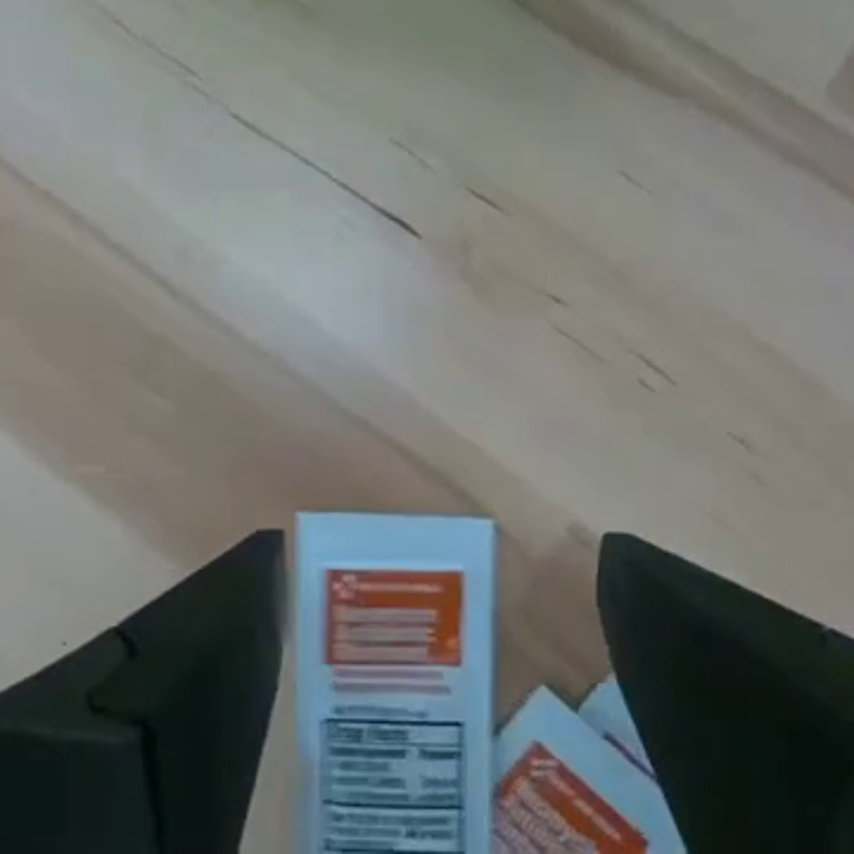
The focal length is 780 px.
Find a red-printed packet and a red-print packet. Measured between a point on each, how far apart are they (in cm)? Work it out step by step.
Red-printed packet: at (394, 570), depth ≈ 12.6 cm
Red-print packet: at (577, 798), depth ≈ 12.4 cm
Gap in the image plane ≈ 4.7 cm
Depth gap = 12.6 - 12.4 = 0.2 cm
Total distance = √(gap in the image plane² + depth gap²) = √(4.7² + 0.2²) = 4.7 cm
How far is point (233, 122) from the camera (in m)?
0.14
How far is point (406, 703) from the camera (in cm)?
12.3
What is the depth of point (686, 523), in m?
0.13
